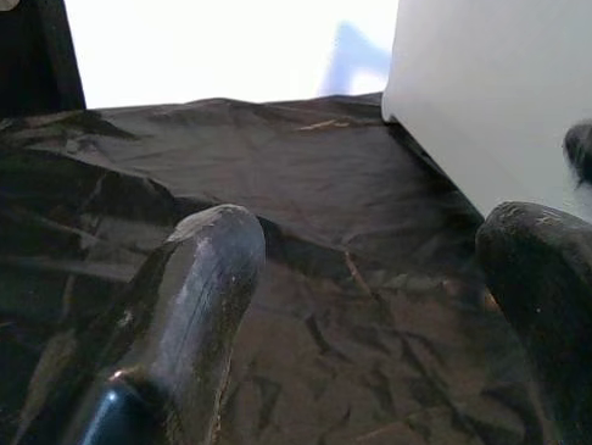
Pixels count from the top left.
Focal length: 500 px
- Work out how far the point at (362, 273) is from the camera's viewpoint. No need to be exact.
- 35 centimeters
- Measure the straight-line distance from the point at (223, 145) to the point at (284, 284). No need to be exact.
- 26 centimeters
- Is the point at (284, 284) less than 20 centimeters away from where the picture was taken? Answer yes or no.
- no
